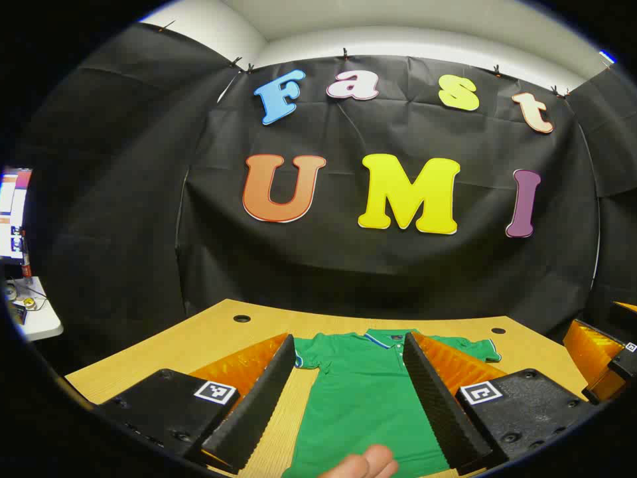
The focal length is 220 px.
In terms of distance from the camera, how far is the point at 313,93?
2.326 ft

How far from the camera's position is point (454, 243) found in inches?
22.74

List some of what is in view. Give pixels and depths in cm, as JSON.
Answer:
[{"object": "green polo shirt", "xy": [365, 398], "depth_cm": 24.6}, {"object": "wooden table", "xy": [195, 345], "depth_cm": 36.6}]

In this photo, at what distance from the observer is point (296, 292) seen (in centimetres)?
69.0

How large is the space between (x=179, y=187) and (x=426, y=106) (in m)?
1.06

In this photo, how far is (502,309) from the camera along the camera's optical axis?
0.54 m

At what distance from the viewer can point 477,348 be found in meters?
0.35

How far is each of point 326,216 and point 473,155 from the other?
0.58 meters

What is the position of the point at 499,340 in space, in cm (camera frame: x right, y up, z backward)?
(47.9, -32.5, -35.7)

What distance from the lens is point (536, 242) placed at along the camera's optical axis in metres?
0.48

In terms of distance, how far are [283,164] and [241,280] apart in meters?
0.49

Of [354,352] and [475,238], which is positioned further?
[475,238]

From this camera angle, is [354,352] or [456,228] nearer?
[354,352]

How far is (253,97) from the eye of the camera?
769mm

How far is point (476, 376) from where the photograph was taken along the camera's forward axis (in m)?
0.06

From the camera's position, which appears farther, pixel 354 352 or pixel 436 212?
pixel 436 212

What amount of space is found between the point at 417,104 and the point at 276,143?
0.57m

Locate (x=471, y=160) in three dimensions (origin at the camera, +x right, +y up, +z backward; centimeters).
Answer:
(51.4, 31.9, -54.7)
